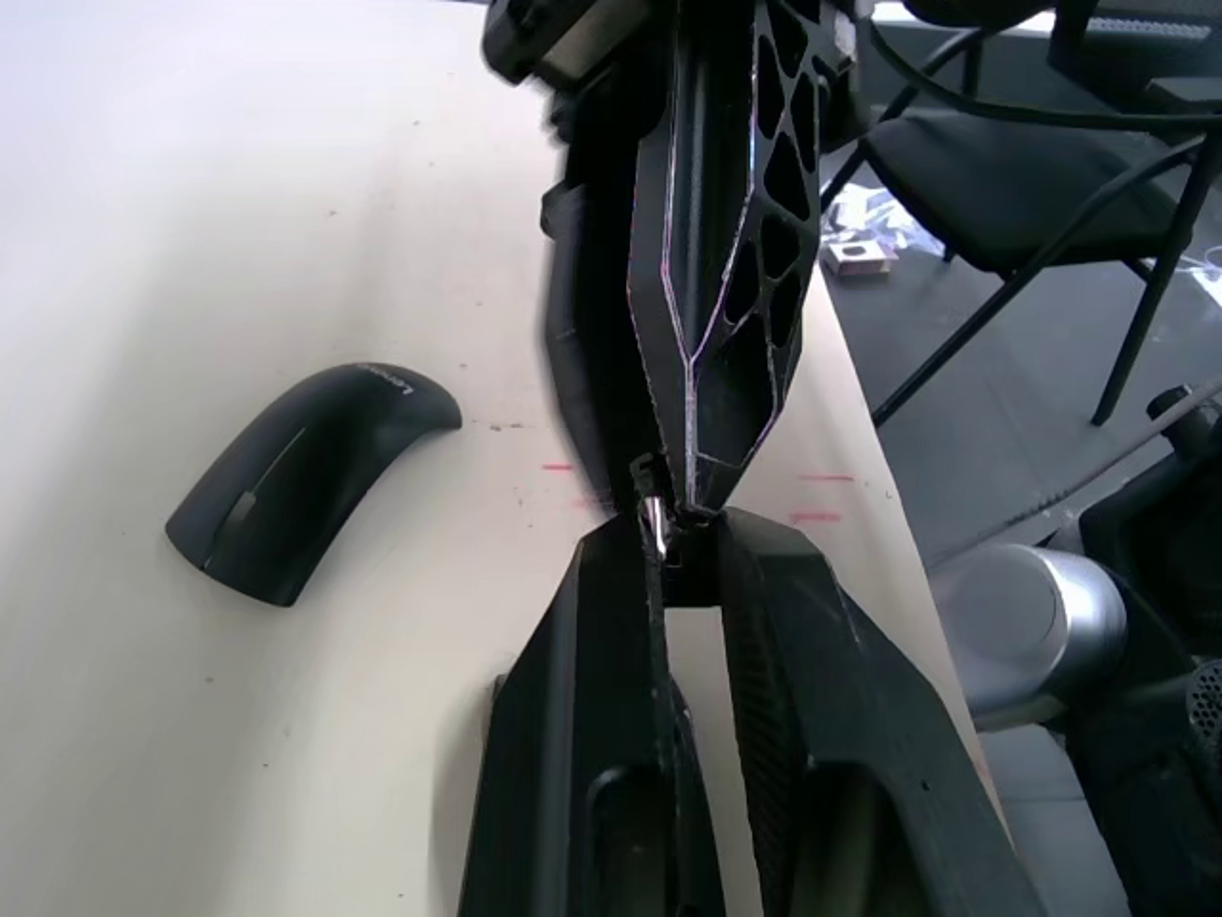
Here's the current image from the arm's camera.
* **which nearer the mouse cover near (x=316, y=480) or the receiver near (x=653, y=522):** the receiver
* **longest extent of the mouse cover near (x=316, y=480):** 9.9 centimetres
